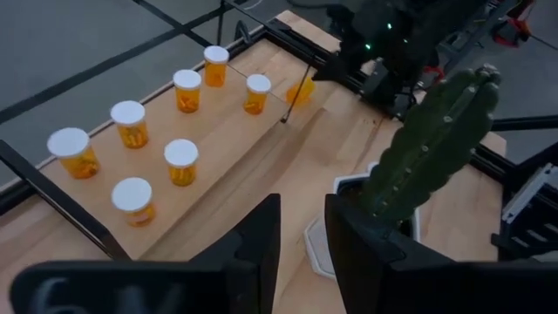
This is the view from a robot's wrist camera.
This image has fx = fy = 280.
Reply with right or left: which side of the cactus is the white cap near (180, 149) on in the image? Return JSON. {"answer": "left"}
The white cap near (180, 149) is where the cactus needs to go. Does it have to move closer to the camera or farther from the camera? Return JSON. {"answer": "farther"}
